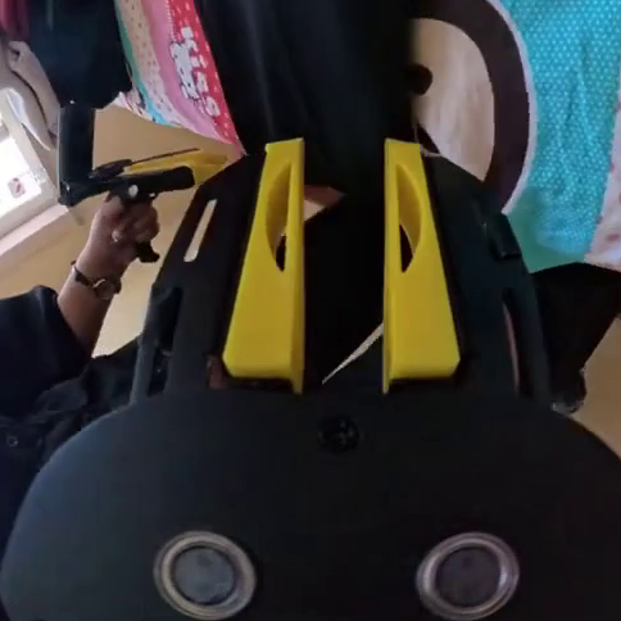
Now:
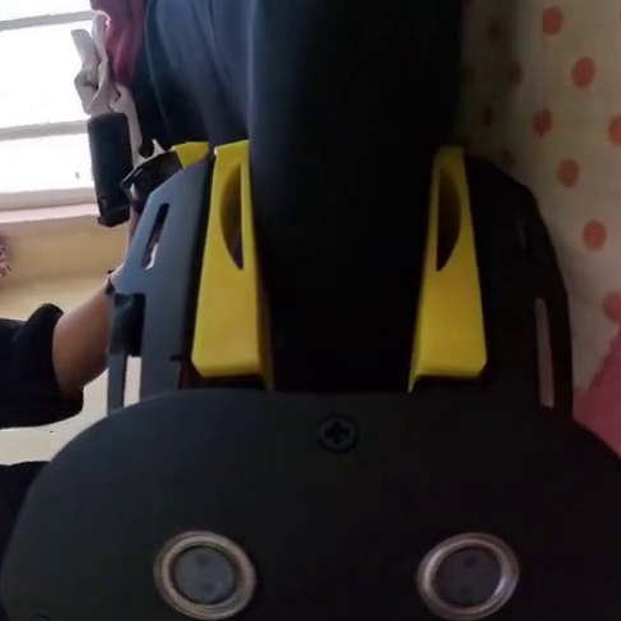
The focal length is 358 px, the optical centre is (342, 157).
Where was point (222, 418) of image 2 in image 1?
on the gripper
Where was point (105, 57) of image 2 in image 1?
out of view
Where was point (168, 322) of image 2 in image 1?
on the gripper
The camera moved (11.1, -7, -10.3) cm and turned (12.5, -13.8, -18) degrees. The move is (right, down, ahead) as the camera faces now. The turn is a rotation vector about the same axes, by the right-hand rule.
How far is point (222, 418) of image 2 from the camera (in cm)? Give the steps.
In image 1: it moves with the camera, so can't triangulate
Estimated depth ~ 4.5 cm
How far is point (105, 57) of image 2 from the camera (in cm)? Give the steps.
In image 1: out of view, so can't triangulate
Estimated depth ~ 66.9 cm
